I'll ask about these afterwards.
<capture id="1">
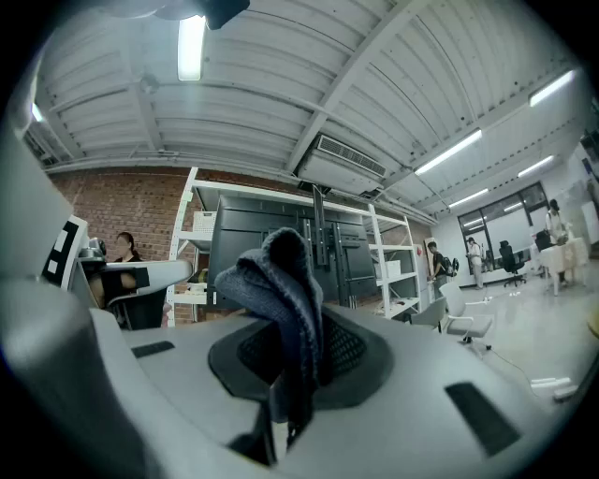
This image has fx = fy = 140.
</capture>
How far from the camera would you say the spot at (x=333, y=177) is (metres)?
2.03 m

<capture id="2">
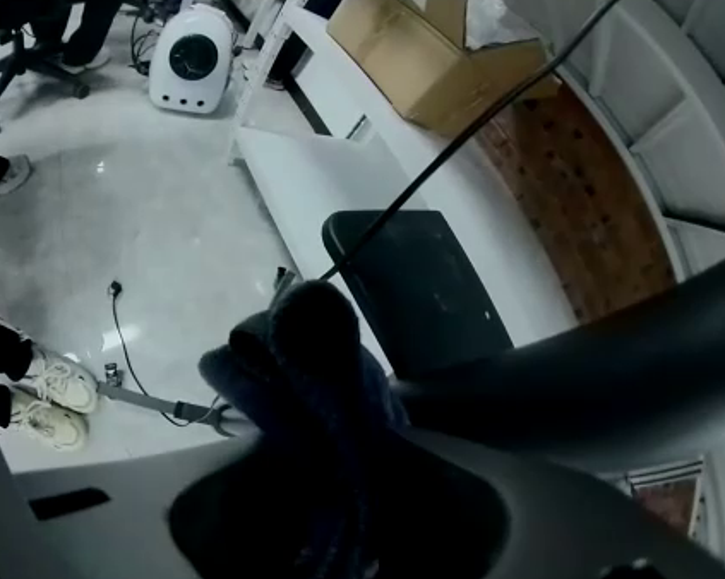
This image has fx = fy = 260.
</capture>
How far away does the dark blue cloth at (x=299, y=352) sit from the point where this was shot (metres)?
0.07 m

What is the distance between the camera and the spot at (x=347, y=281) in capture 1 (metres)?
0.94 m

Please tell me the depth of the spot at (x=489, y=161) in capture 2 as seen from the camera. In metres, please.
0.84 m

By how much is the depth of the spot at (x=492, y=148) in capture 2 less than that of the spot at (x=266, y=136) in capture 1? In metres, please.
0.75 m

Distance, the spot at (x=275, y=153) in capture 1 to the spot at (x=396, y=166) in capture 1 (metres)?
2.09 m

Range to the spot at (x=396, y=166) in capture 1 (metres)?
2.11 m

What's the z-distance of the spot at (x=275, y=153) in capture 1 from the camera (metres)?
1.94 m

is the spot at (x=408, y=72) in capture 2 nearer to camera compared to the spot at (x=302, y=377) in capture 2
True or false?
false

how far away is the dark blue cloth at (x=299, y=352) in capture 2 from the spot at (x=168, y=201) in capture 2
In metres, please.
0.96 m

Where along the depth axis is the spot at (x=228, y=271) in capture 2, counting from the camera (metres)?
0.76 m

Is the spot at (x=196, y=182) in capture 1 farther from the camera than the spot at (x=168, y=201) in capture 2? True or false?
true

